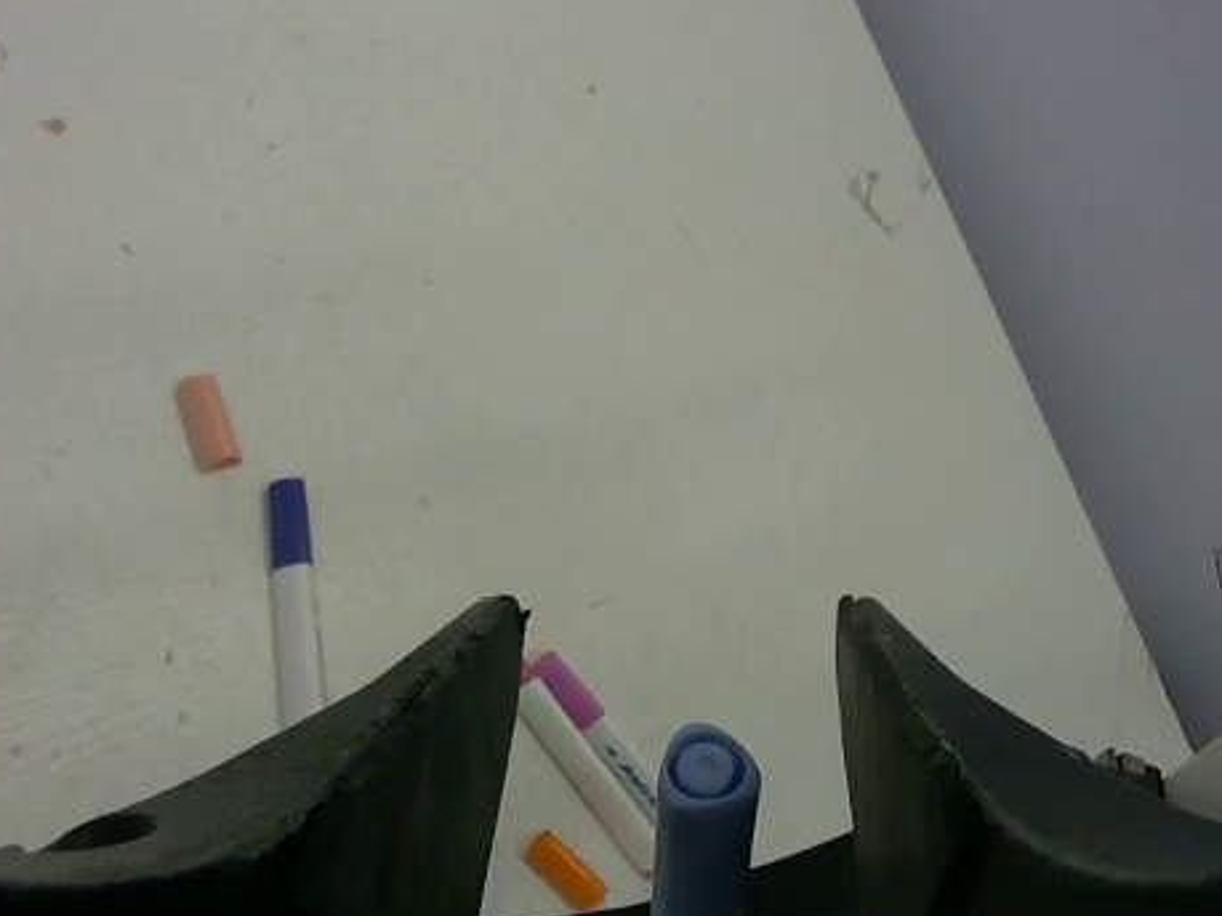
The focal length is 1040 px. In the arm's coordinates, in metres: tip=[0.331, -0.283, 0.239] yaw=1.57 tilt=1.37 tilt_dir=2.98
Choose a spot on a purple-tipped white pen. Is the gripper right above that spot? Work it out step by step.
Purple-tipped white pen: pixel (552, 667)
Where the gripper would land: (232, 803)
Error right in the picture ≈ 0.102 m
Error up in the picture ≈ 0.059 m
Picture right, in the arm's axes = (cos(yaw), sin(yaw)) = (cos(1.57), sin(1.57)) = (0.001, 1.000)
Picture up, in the arm's axes = (-sin(yaw), cos(yaw)) = (-1.000, 0.001)
Move = error right * picture right + error up * picture up = 0.102 * (0.001, 1.000) + 0.059 * (-1.000, 0.001) = (-0.059, 0.102) m
Target = tip + move = (0.331, -0.283) + (-0.059, 0.102) = (0.272, -0.181) m
Length of the move = sqrt((-0.059)^2 + 0.102^2) = 0.118 m
Lined up (within 0.02 m)? 0.118 >= 0.02, so no
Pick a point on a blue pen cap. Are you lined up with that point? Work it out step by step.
Blue pen cap: pixel (712, 778)
Where the gripper would land: (232, 803)
Error right in the picture ≈ -0.005 m, after correcting for the viewing angle (in raw pixels, the point is right of the landing spot)
Error up in the picture ≈ -0.024 m, after correcting for the viewing angle (in raw pixels, the point is above the landing spot)
Picture right, in the arm's axes = (cos(yaw), sin(yaw)) = (cos(1.57), sin(1.57)) = (0.001, 1.000)
Picture up, in the arm's axes = (-sin(yaw), cos(yaw)) = (-1.000, 0.001)
Move = error right * picture right + error up * picture up = -0.005 * (0.001, 1.000) + (-0.024) * (-1.000, 0.001) = (0.024, -0.005) m
Target = tip + move = (0.331, -0.283) + (0.024, -0.005) = (0.355, -0.288) m
Length of the move = sqrt(0.024^2 + (-0.005)^2) = 0.025 m
Lined up (within 0.02 m)? 0.025 >= 0.02, so no
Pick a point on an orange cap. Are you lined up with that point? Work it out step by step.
Orange cap: pixel (208, 424)
Where the gripper would land: (232, 803)
Error right in the picture ≈ -0.034 m
Error up in the picture ≈ 0.113 m
Picture right, in the arm's axes = (cos(yaw), sin(yaw)) = (cos(1.57), sin(1.57)) = (0.001, 1.000)
Picture up, in the arm's axes = (-sin(yaw), cos(yaw)) = (-1.000, 0.001)
Move = error right * picture right + error up * picture up = -0.034 * (0.001, 1.000) + 0.113 * (-1.000, 0.001) = (-0.113, -0.034) m
Target = tip + move = (0.331, -0.283) + (-0.113, -0.034) = (0.218, -0.317) m
Length of the move = sqrt((-0.113)^2 + (-0.034)^2) = 0.118 m
Lined up (within 0.02 m)? 0.118 >= 0.02, so no
